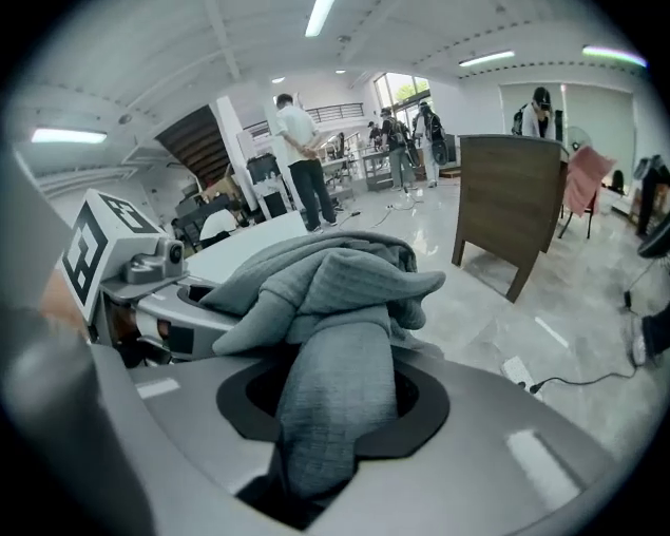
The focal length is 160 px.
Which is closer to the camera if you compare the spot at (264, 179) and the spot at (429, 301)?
The spot at (429, 301)
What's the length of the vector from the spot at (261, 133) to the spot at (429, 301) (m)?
8.4 meters
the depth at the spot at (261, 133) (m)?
5.3 meters
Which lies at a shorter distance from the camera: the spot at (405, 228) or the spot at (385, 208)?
The spot at (405, 228)
